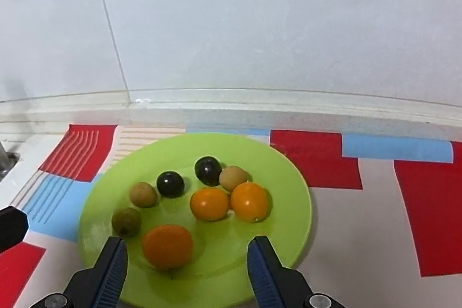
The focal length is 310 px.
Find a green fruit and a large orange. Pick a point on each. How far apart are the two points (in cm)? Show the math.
Green fruit: pixel (126, 222), depth ≈ 26.8 cm
Large orange: pixel (250, 204), depth ≈ 25.7 cm
Difference in the image plane ≈ 11.1 cm
Depth difference = 26.8 - 25.7 = 1.1 cm
Distance = √(difference in the image plane² + depth difference²) = √(11.1² + 1.1²) = 11.2 cm
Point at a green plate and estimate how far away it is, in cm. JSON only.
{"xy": [214, 282], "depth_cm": 22.2}
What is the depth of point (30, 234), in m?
0.30
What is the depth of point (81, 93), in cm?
42.3
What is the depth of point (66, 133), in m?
0.42
